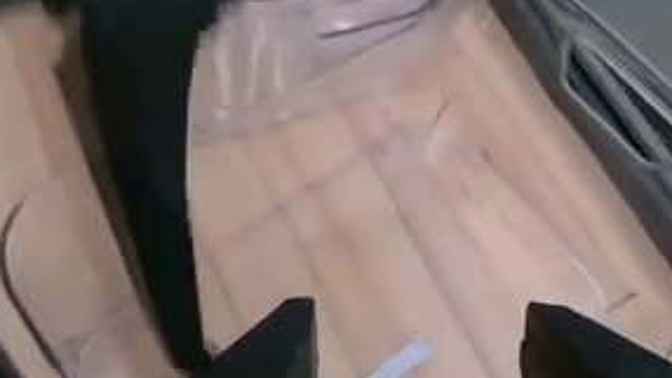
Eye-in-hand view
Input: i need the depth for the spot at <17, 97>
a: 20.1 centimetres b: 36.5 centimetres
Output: b
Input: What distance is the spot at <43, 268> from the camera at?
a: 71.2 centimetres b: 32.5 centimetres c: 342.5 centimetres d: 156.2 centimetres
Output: b
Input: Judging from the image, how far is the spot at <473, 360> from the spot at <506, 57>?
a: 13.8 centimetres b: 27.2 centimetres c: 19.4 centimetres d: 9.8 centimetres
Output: c
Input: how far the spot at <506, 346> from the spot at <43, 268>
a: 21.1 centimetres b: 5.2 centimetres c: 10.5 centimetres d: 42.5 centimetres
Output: a
